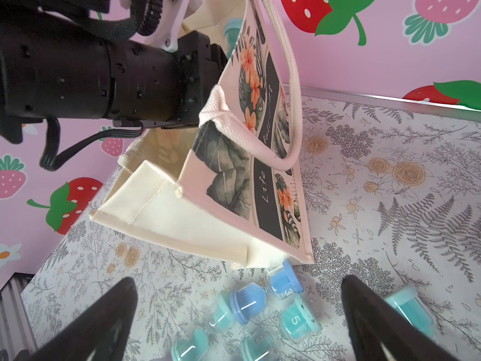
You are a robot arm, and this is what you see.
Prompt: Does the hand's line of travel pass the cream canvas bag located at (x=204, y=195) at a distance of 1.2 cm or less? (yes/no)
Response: no

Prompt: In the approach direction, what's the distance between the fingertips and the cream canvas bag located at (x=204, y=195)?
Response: 0.044 m from the fingertips.

